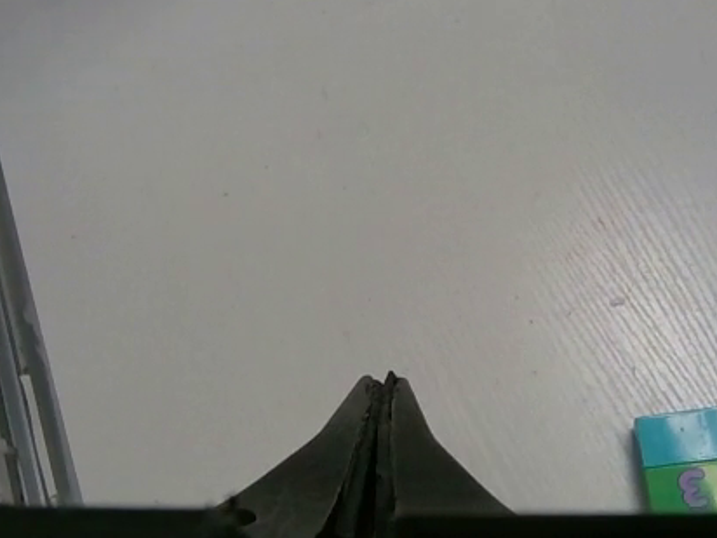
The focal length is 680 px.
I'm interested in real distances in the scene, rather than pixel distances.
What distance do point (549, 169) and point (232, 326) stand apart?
179mm

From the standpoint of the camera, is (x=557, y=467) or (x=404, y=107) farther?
(x=404, y=107)

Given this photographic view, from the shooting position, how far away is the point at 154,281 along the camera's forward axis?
39.0 cm

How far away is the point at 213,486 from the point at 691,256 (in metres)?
0.25

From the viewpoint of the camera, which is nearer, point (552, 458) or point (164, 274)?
point (552, 458)

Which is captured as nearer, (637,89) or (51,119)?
(637,89)

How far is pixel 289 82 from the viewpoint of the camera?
403mm

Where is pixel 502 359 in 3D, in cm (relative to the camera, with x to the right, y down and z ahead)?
(6.5, 4.1, 30.5)

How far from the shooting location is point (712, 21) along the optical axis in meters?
0.32

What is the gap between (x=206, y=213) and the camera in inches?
15.45

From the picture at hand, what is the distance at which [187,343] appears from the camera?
368 mm

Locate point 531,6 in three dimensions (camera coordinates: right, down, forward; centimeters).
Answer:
(9.2, -13.9, 36.3)

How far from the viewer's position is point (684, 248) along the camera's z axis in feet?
0.96

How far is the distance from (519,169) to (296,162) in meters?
0.12

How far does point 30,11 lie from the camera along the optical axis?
0.51 m

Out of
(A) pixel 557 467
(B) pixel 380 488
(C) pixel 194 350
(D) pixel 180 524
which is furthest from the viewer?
(C) pixel 194 350

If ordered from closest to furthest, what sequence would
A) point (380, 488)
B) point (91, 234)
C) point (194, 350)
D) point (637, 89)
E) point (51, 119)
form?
point (380, 488), point (637, 89), point (194, 350), point (91, 234), point (51, 119)

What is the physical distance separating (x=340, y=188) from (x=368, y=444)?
273 millimetres

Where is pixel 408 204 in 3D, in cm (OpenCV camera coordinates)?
(2.6, -3.2, 34.9)

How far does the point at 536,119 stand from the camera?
0.34m

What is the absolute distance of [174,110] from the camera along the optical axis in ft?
1.40

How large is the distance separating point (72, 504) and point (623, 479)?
10.92 inches

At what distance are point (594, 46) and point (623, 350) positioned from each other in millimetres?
157
